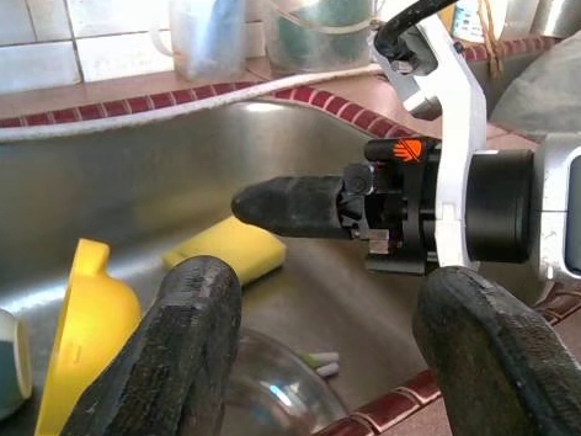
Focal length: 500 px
Input: What is the depth value of point <537, 76>, in cm?
Output: 61.6 cm
Input: If I'm looking through this camera, how far away is point <353, 367>, in cm?
Output: 38.4 cm
Input: Which is at less depth: point <378, 84> or point <232, 317>?
Output: Point <232, 317>
Input: which is nearer, point <342, 205> or point <248, 21>
Output: Point <342, 205>
Input: Distance of point <378, 84> relative to point <342, 205>, in cm?
Output: 28.2 cm
